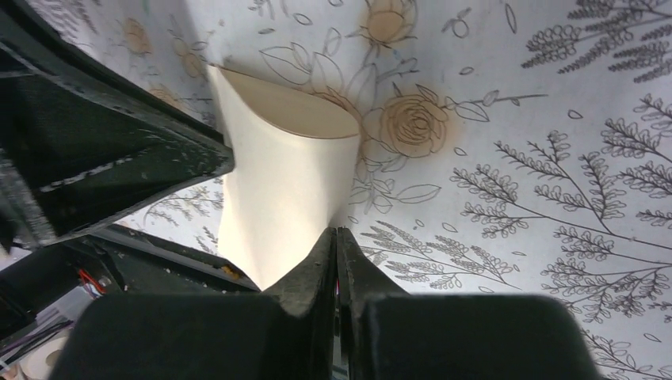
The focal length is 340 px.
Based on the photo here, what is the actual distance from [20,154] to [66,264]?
1.232 feet

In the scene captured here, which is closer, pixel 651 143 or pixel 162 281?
pixel 651 143

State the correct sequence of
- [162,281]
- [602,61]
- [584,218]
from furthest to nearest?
[162,281] > [584,218] > [602,61]

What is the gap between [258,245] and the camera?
184mm

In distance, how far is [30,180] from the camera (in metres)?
0.118

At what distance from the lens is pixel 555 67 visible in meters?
0.102

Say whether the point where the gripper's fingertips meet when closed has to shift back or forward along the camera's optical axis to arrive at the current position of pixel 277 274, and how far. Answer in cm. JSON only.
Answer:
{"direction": "forward", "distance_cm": 4.0}

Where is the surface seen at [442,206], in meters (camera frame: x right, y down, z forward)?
(0.044, 0.005, 0.146)

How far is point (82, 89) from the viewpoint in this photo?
0.382ft

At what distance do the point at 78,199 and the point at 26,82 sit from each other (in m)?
0.046

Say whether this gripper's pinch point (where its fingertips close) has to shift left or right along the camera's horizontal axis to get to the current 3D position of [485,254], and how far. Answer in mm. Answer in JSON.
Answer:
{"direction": "right", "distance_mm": 64}

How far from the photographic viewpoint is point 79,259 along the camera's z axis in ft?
1.315

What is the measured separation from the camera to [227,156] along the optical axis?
0.169 m

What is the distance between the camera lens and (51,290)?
393mm

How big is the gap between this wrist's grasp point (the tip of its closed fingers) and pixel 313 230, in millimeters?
11

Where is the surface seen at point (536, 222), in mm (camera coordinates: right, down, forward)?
(75, 11, 130)

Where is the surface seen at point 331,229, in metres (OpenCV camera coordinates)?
(-0.003, 0.015, 0.139)

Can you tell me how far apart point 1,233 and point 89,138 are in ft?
0.139

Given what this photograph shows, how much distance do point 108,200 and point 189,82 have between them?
0.237 feet

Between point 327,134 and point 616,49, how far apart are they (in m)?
0.087

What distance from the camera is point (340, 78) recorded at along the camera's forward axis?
13.7cm

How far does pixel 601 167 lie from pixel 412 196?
0.067 m

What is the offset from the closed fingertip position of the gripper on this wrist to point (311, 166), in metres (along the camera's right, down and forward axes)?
(-0.009, -0.028, -0.024)

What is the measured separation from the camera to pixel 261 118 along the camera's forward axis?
12.9 cm

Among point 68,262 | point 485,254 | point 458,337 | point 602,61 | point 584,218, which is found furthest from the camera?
point 68,262

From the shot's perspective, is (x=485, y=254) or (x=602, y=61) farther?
(x=485, y=254)

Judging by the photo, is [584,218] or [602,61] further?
[584,218]
